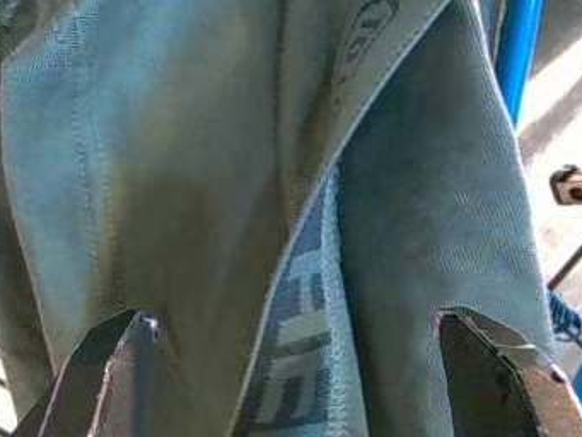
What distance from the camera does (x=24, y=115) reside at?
118mm

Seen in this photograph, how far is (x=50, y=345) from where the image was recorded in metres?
0.112

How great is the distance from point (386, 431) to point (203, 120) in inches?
2.50

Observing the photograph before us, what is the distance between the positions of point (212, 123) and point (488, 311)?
59 mm

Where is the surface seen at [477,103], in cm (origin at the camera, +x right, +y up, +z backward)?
(3.0, 1.9, -11.8)

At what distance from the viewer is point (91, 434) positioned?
7.4cm

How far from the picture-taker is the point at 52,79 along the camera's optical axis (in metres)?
0.117

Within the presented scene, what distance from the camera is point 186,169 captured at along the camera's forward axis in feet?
0.422

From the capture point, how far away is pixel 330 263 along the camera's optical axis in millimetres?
119

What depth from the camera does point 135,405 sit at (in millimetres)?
94

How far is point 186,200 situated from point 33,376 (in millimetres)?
42

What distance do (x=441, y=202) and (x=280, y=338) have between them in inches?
1.42

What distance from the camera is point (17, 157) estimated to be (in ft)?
0.391

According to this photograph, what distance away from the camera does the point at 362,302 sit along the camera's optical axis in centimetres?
12.5

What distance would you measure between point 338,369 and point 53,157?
62mm

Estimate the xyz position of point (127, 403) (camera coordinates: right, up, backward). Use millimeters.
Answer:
(-22, -24, -89)

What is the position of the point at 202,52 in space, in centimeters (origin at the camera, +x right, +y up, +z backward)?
(-1.7, 3.1, -12.8)

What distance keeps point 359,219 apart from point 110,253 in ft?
0.150
